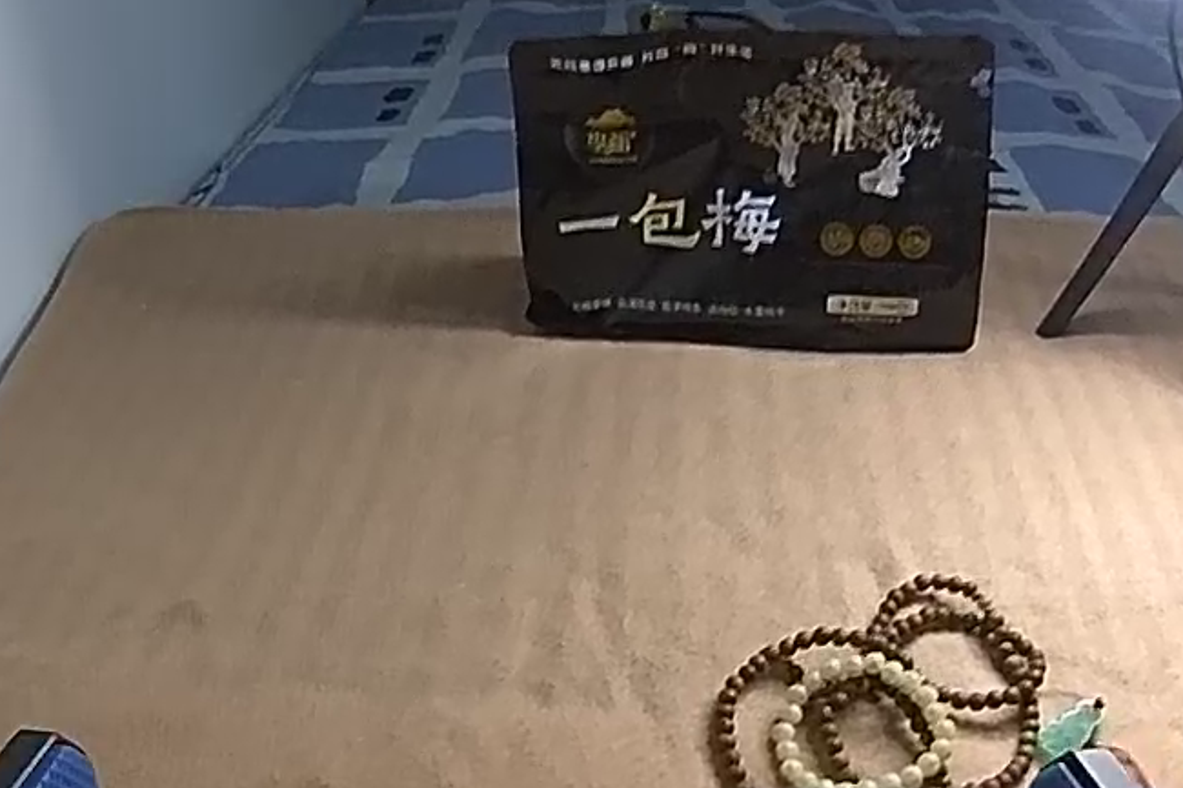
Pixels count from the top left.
The black snack bag length?
9.2 inches
Between the beige blanket at <377, 585> and the black snack bag at <710, 182>, what's the distance?
10.2 inches
Need depth of the black snack bag from the camera.
21.5 inches
